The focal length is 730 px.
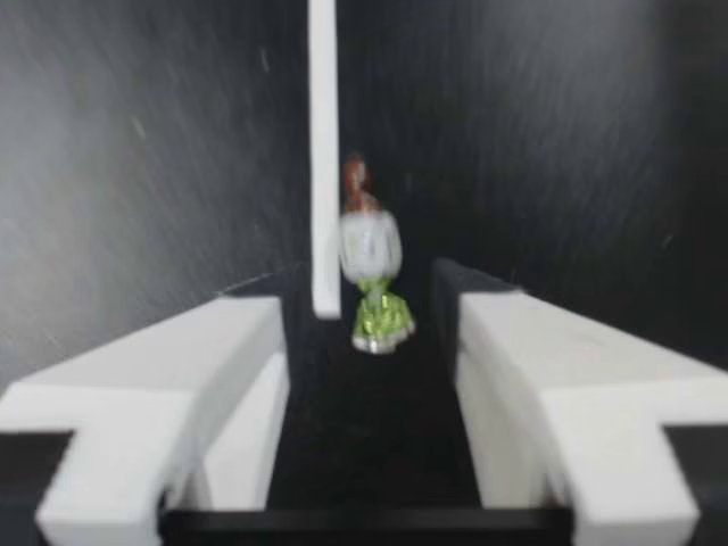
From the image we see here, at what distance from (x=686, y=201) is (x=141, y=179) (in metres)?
0.19

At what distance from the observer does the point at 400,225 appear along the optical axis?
9.96 inches

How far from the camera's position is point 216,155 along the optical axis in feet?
0.84

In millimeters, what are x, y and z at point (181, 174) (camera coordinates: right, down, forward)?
(-63, -38, 254)

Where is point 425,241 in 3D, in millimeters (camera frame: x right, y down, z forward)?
(23, -15, 253)

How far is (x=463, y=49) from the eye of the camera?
265 millimetres

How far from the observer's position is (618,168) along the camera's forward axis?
258 mm

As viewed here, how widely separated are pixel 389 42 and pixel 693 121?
0.11 m

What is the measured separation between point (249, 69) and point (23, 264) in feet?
0.34

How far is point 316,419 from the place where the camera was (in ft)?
0.81

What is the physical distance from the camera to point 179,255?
25.0 centimetres

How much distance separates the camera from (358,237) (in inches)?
9.52

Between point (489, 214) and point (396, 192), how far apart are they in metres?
0.03

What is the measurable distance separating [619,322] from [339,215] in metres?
0.10

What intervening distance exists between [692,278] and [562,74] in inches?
3.39

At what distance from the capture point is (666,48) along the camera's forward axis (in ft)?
0.87

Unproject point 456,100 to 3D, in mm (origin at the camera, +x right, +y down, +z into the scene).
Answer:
(35, -66, 261)

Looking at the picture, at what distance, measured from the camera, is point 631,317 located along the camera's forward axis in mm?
250
